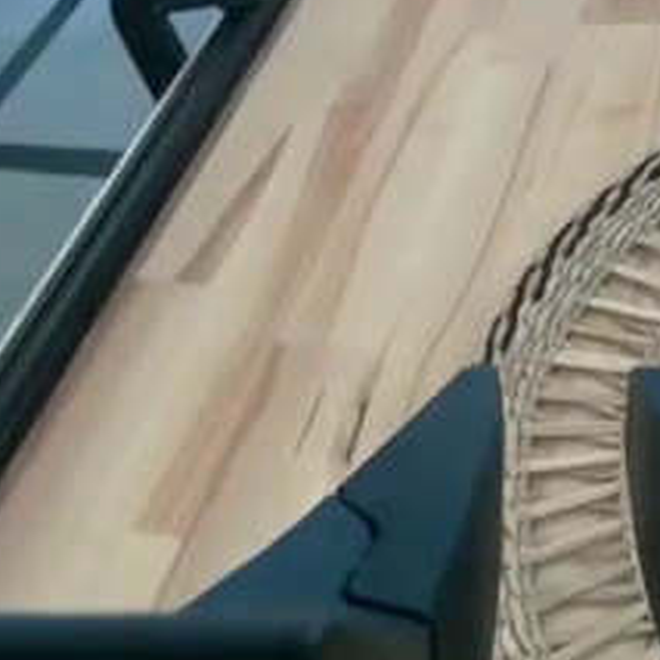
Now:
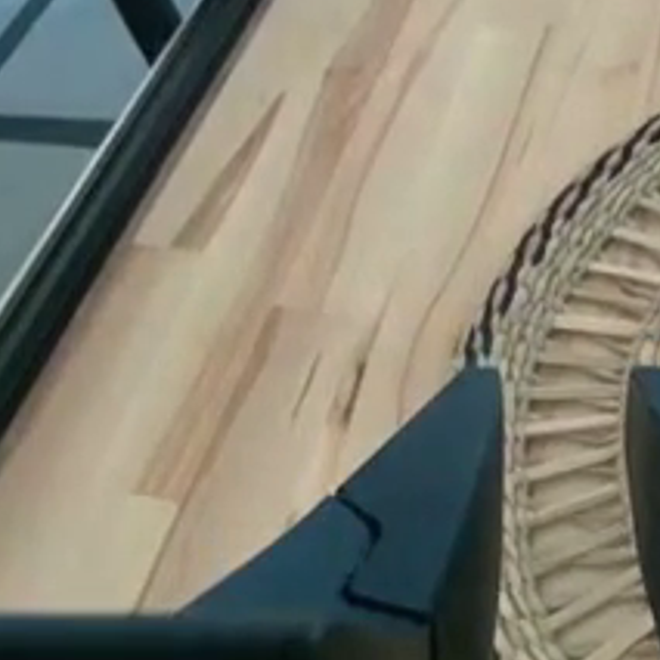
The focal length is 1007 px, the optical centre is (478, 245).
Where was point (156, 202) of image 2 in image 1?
[161, 237]
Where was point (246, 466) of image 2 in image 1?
[249, 501]
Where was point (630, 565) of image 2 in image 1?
[634, 600]
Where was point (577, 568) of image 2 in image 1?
[581, 605]
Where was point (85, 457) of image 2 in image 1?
[88, 490]
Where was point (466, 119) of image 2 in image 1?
[469, 156]
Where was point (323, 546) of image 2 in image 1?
on the gripper
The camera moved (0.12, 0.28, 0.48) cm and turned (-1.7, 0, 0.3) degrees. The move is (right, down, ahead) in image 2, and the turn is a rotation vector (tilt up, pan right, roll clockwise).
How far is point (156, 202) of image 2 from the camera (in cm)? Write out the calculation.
Match in image 1: (161, 237)
Lens distortion: small
With the camera's turn undone = (161, 237) rotated by (1.7, 0, -0.3) degrees = (161, 209)
Shift in y = 209 - 202 = 7 px, too small to triangulate
Depth ≈ 48.6 cm
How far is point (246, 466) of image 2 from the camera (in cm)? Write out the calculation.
Match in image 1: (249, 501)
Lens distortion: small
With the camera's turn undone = (249, 501) rotated by (1.7, 0, -0.3) degrees = (252, 471)
Shift in x = 252 - 246 = 6 px, too small to triangulate
Depth ≈ 38.2 cm
